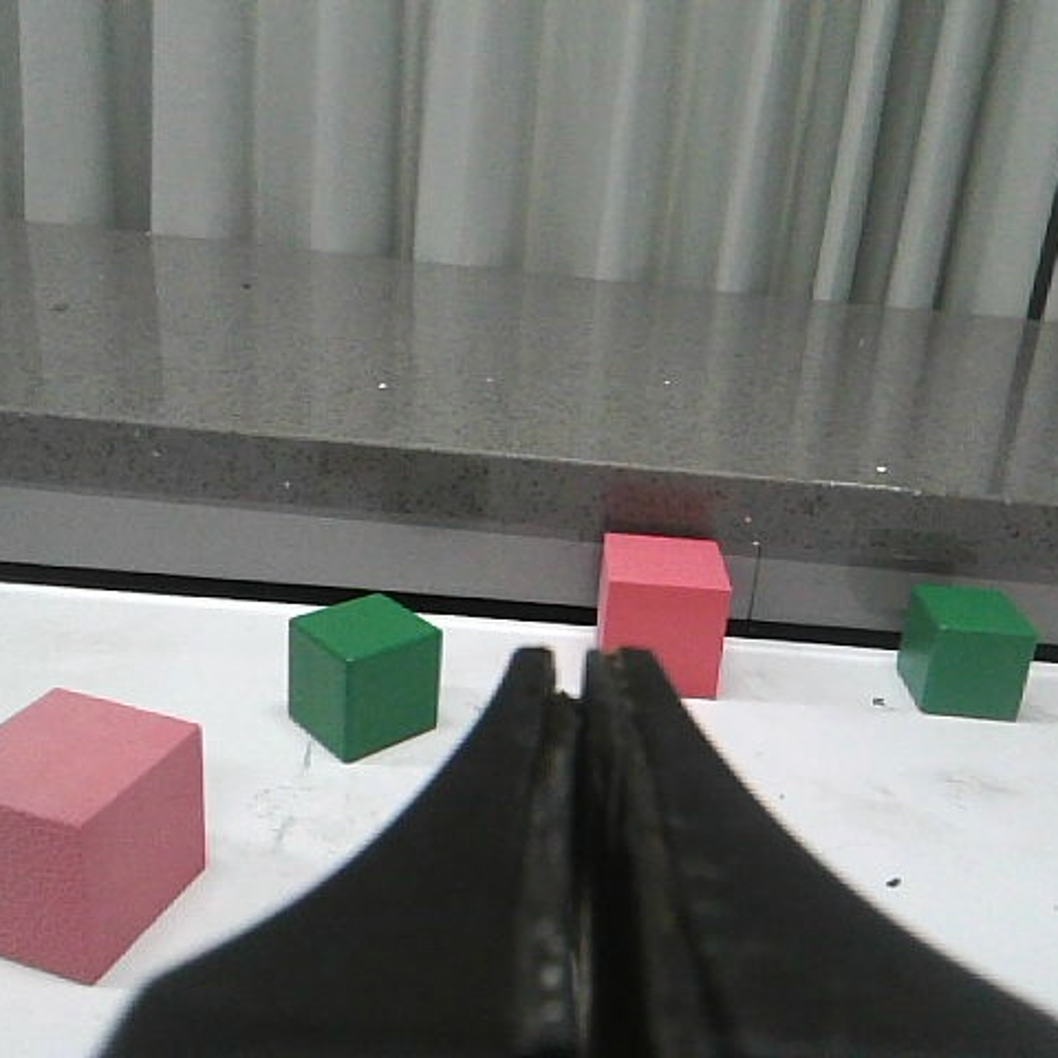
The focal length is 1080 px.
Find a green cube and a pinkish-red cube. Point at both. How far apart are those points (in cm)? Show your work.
Green cube: at (968, 646), depth ~ 52.8 cm
Pinkish-red cube: at (662, 611), depth ~ 51.4 cm
Gap across the image ~ 15.1 cm
Depth gap = 52.8 - 51.4 = 1.4 cm
Total distance = sqrt(gap across the image**2 + depth gap**2) = sqrt(15.1**2 + 1.4**2) = 15.2 cm
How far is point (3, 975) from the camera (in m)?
0.335
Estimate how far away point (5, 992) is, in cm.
32.8
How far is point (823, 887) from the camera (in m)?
0.075
